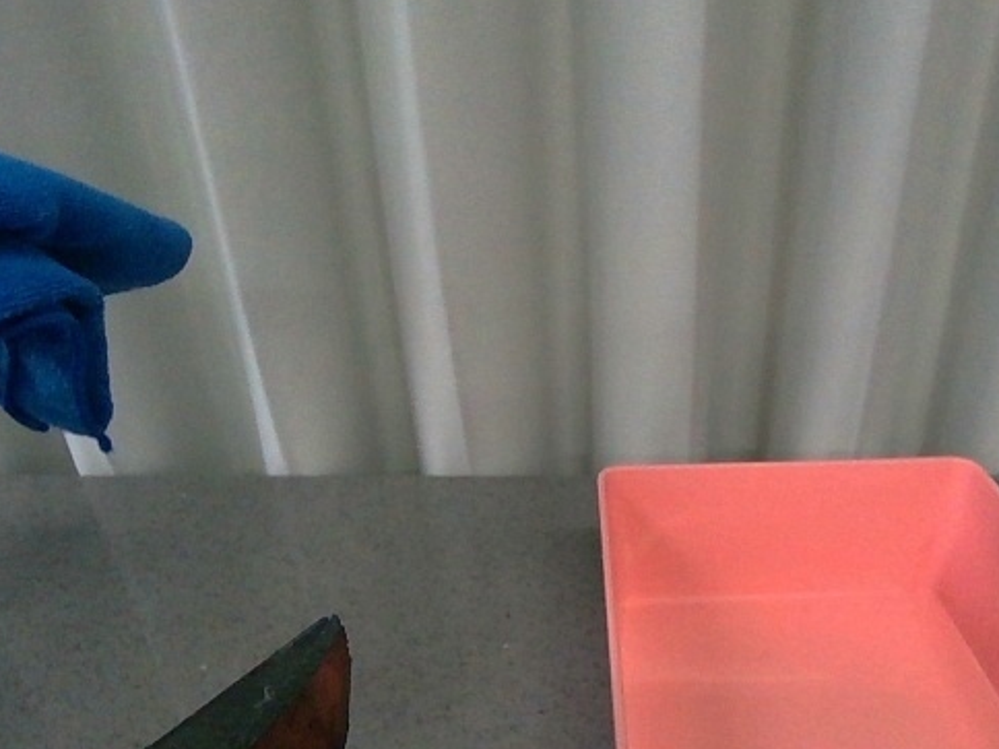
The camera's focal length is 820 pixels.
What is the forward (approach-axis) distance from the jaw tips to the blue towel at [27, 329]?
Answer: Around 7.0 inches forward.
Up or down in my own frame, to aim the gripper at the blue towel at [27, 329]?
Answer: Go down.
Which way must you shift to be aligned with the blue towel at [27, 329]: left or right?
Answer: Confirmed: left.
